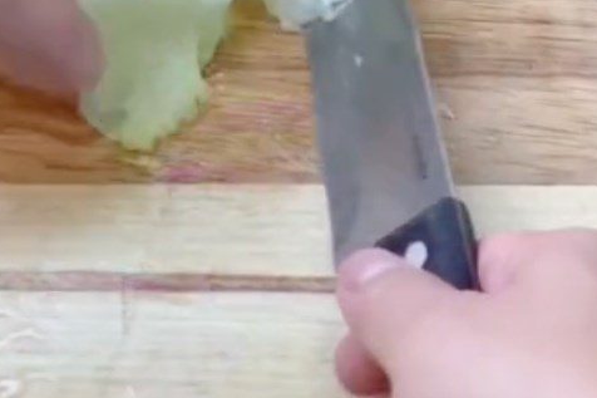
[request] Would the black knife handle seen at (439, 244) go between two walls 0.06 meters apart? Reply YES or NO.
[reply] YES
